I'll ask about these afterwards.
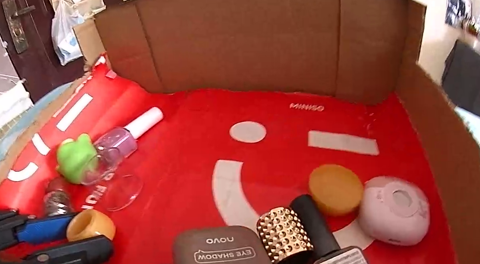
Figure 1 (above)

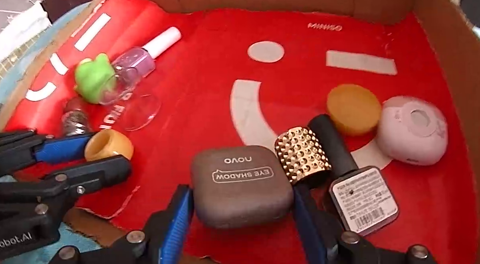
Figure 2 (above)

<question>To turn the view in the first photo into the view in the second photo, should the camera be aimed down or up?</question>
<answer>down</answer>
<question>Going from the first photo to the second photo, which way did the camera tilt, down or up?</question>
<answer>down</answer>
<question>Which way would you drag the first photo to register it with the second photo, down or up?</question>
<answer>up</answer>
